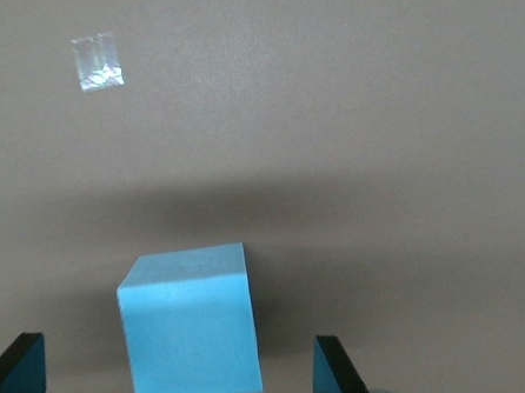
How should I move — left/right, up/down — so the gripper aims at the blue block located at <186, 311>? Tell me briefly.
0.1 centimeters to the right and 0.2 centimeters up should do it.
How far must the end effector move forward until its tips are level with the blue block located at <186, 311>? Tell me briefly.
About 2.6 centimeters, forward only.
